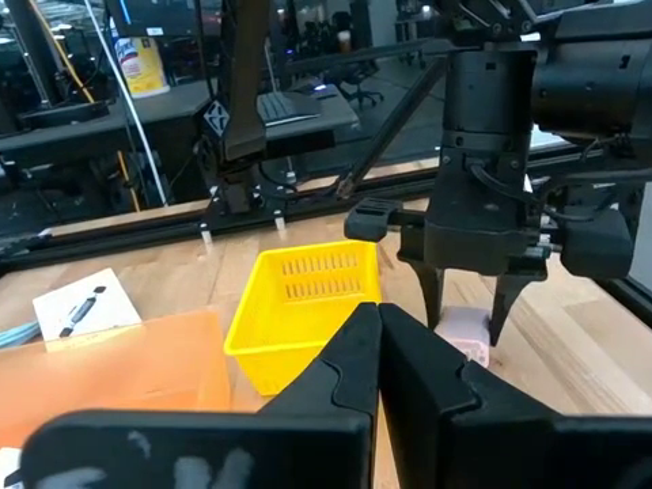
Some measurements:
Of the point at (313, 250) and the point at (309, 372), the shallower in depth is the point at (309, 372).
Of the two, the point at (95, 127) and the point at (340, 285), the farther is the point at (95, 127).
In camera coordinates, the point at (495, 311) has a depth of 0.321 m.
Of the point at (207, 272) and the point at (182, 173), the more remote from the camera is the point at (182, 173).
